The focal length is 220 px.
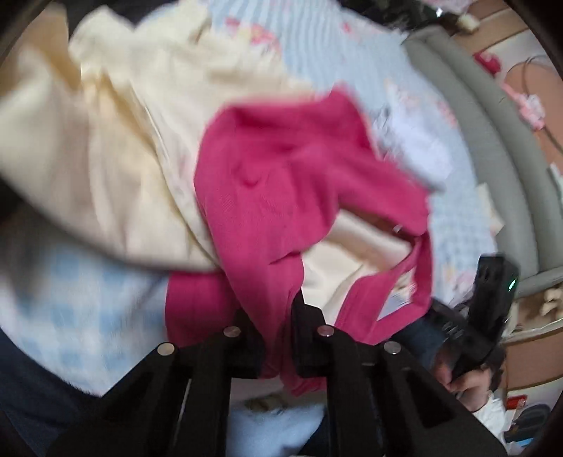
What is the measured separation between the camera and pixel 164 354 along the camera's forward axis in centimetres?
6.2

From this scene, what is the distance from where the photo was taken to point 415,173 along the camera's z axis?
32.3cm

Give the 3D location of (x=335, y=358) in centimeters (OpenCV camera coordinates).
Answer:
(1.9, 4.2, 6.3)

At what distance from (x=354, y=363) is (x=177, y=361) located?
61mm

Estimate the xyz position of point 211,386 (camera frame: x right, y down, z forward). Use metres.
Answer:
(-0.020, 0.046, 0.051)

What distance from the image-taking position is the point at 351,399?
0.045 m

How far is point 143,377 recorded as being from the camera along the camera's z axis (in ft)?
0.162

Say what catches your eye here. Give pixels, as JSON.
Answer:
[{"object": "crumpled magenta knit garment", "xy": [282, 183]}]

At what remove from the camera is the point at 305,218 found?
134 mm

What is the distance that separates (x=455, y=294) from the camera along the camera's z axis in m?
0.290

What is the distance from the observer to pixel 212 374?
56mm

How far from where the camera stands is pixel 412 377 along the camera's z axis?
0.169 feet
